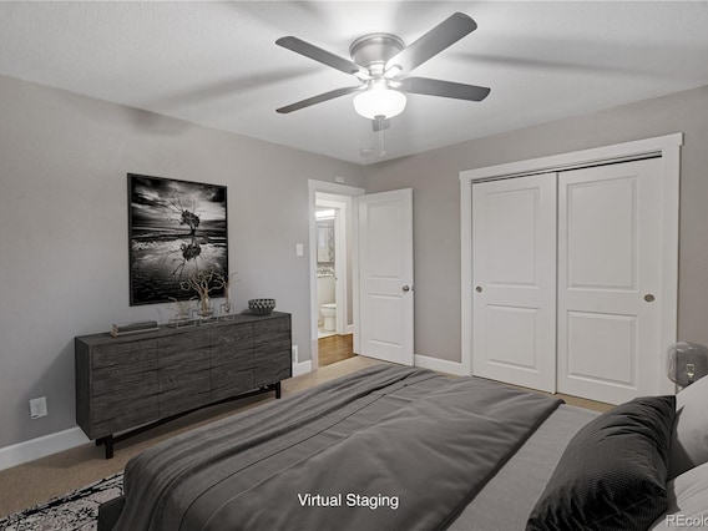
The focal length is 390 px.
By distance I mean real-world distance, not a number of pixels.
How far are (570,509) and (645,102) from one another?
336cm

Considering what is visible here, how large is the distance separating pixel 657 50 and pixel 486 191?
1.76 metres

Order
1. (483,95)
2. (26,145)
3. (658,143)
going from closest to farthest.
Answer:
(483,95) → (26,145) → (658,143)

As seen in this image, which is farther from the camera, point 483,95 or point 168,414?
point 168,414

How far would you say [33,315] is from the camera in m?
2.53

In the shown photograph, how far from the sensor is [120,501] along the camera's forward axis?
4.91ft

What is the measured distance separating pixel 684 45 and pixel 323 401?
2788 mm

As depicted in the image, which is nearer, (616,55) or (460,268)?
(616,55)

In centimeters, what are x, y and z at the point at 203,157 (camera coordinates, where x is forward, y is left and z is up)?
(342, 133, 95)

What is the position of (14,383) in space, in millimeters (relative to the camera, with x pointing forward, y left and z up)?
(2465, 2178, -755)

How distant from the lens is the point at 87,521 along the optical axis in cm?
192

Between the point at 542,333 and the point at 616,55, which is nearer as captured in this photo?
the point at 616,55

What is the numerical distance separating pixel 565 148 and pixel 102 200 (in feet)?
12.4

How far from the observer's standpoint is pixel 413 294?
14.8ft

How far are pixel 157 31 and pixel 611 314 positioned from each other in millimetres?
3785

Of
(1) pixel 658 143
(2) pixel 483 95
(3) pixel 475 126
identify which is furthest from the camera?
(3) pixel 475 126

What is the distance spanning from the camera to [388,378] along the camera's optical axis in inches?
81.7

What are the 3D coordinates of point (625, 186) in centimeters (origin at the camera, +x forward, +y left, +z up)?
(318, -218, 64)

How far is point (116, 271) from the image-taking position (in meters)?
2.92

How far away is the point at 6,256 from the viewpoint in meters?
2.42

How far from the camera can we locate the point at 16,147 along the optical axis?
2450 mm

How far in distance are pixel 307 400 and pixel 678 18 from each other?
8.56 feet

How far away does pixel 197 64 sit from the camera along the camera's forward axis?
234 cm
